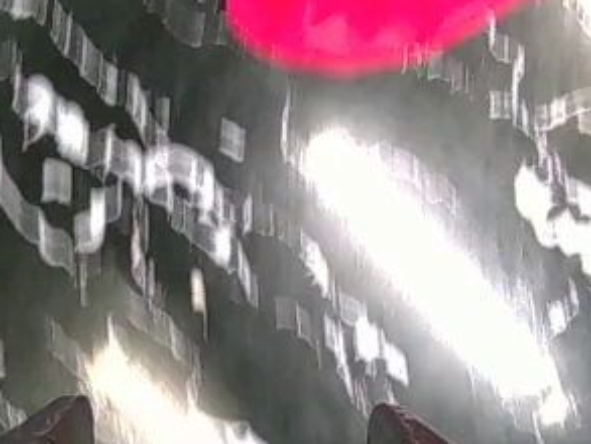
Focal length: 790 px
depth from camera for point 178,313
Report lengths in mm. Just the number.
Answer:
308
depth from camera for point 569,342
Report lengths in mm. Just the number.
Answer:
328
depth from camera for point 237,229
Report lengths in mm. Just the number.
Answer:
309
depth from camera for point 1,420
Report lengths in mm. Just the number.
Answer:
301
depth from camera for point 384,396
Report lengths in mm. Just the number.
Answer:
319
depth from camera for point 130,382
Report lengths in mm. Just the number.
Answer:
306
